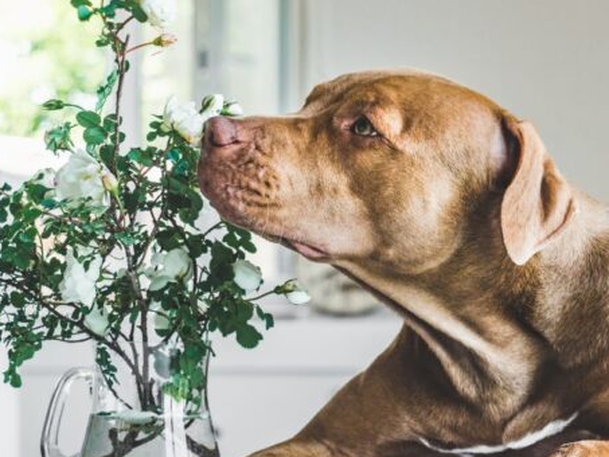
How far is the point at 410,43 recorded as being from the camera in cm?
401

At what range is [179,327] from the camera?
121cm

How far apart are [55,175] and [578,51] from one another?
121 inches

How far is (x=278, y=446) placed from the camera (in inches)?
52.9

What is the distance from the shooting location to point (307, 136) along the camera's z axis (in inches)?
49.4

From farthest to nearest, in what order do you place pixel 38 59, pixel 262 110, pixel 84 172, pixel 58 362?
1. pixel 38 59
2. pixel 262 110
3. pixel 58 362
4. pixel 84 172

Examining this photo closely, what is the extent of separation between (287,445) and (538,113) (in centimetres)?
287

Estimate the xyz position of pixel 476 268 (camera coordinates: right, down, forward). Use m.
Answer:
(0.19, 0.04, 1.30)

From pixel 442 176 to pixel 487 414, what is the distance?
0.88ft

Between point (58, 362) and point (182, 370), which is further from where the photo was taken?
point (58, 362)

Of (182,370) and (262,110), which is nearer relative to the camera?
(182,370)

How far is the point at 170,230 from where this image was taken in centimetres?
121

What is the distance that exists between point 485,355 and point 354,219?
215mm

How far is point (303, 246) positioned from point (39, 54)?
4249 mm

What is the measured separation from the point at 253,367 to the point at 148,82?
108 centimetres

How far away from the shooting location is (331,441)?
1372mm

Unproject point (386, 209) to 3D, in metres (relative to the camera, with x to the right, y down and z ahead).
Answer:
(0.09, -0.02, 1.25)

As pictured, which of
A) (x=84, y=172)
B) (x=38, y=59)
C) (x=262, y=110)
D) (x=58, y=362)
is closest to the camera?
(x=84, y=172)

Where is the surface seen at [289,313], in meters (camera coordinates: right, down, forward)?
(-0.04, 0.26, 3.63)

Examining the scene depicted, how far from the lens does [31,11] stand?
569 centimetres

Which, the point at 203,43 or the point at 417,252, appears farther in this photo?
the point at 203,43

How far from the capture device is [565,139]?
158 inches

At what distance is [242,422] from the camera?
3.46 meters
